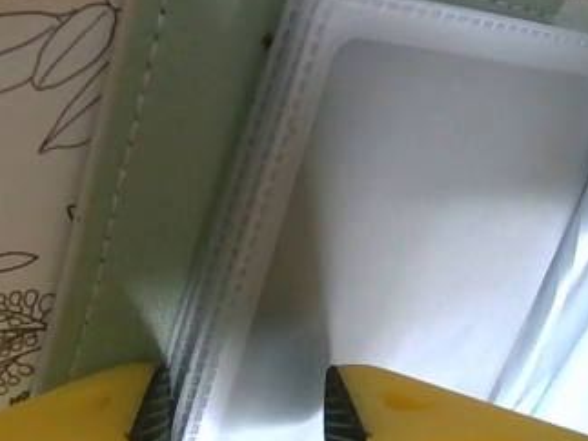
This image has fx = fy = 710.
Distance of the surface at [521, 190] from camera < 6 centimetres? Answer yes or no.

No.

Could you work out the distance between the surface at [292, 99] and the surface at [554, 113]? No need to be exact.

It comes to 0.05 metres.

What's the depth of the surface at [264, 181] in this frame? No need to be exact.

It's 0.08 metres away.

